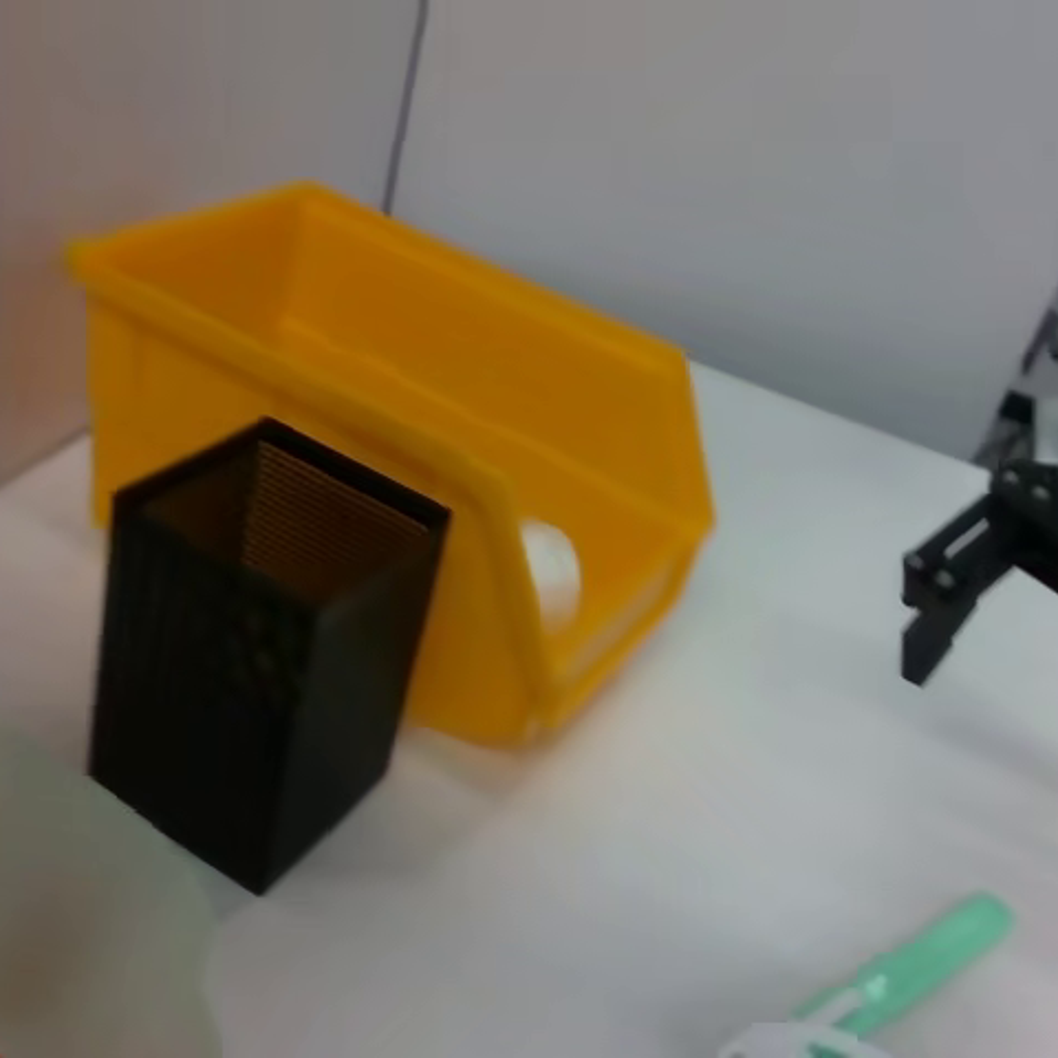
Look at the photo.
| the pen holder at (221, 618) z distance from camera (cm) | 36.2 |
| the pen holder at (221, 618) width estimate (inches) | 3.8 |
